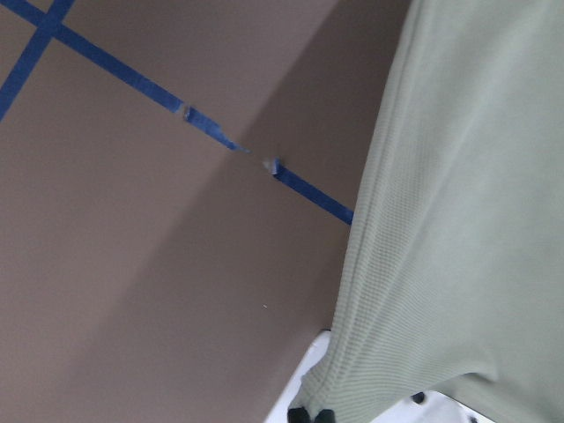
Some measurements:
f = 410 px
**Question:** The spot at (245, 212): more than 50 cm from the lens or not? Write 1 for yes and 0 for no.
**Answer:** 0

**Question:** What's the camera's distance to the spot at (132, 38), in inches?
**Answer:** around 10.3 in

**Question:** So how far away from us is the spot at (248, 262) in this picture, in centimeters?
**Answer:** around 29.5 cm

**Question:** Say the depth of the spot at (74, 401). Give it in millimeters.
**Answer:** around 287 mm

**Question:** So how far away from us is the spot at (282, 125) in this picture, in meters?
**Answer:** around 0.285 m

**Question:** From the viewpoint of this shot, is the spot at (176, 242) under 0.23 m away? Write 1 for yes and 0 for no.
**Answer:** 0

